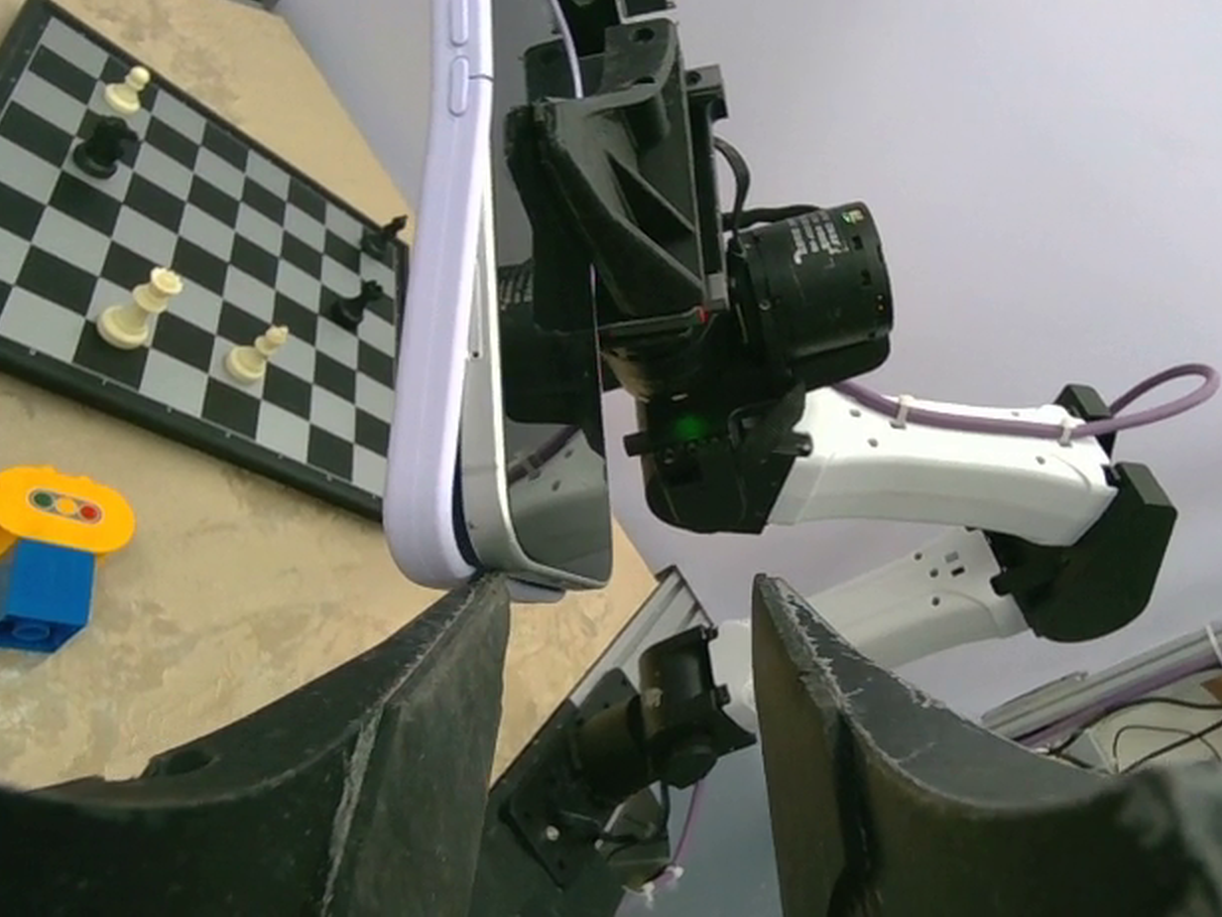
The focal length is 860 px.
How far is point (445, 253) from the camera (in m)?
0.146
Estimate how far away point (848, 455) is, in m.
0.403
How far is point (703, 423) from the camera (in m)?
0.378
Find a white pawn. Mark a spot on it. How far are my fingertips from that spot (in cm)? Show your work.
Where the fingertips would meet: pixel (627, 588), depth: about 14.8 cm
White pawn: pixel (125, 320), depth: about 47.7 cm
Forward = object depth - fingertip depth = 47.7 - 14.8 = 32.9 cm
Right of the fingertips: about -30.2 cm
Down from the fingertips: about -9.6 cm
Distance = sqrt(forward^2 + right^2 + down^2) = sqrt(32.9^2 + (-30.2)^2 + (-9.6)^2) = 45.7 cm
